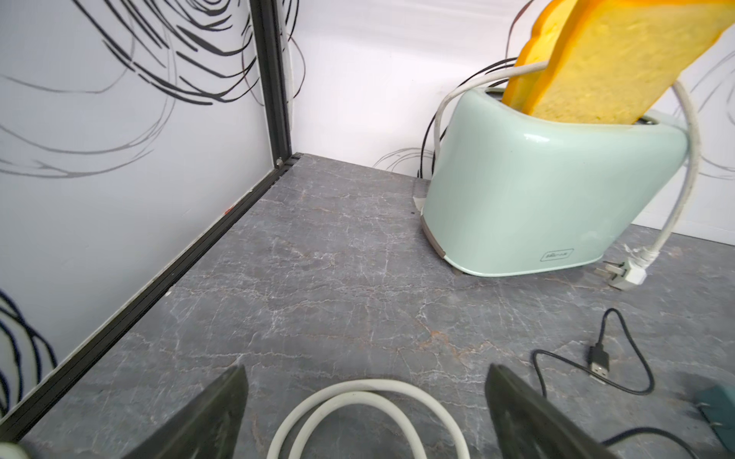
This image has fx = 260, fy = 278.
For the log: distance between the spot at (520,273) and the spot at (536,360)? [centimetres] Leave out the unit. 8.3
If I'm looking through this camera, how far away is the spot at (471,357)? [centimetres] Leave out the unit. 22.8
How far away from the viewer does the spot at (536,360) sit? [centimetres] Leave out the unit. 23.1
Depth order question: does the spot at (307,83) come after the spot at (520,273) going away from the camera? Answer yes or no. Yes.
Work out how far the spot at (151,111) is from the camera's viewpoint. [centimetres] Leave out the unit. 27.5
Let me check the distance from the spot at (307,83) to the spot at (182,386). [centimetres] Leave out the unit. 46.3
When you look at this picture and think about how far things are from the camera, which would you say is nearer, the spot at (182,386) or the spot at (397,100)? spot at (182,386)
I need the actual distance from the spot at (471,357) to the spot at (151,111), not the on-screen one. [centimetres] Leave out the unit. 39.7
